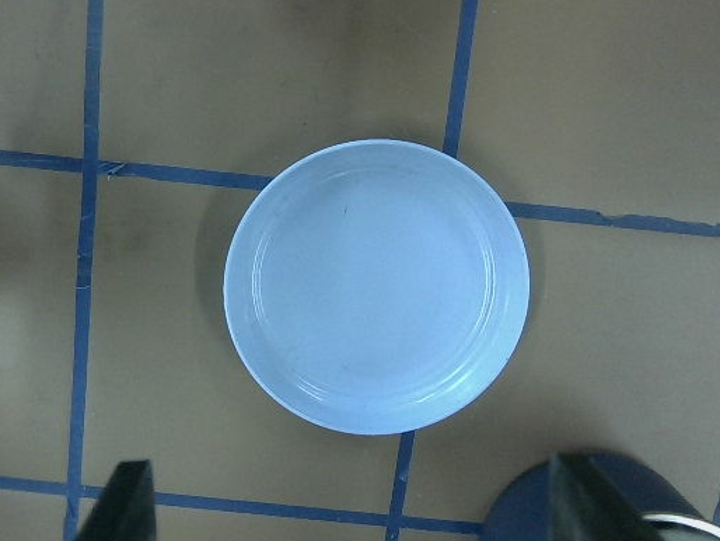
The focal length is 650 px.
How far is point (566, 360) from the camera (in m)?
0.462
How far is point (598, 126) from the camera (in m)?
0.433
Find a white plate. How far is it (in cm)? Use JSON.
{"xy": [376, 286], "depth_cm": 44.9}
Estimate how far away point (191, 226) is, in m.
0.448
